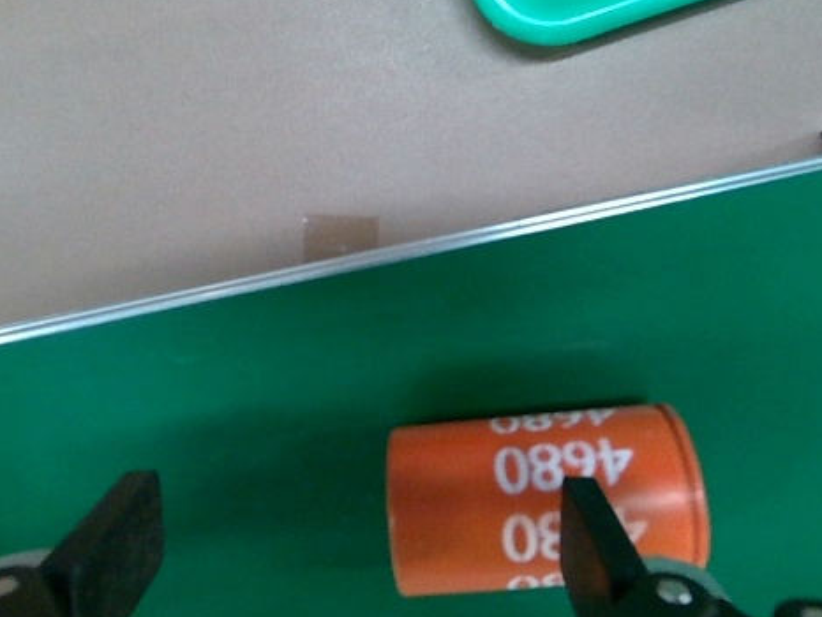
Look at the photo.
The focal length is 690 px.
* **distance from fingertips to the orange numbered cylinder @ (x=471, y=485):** 1.2 in
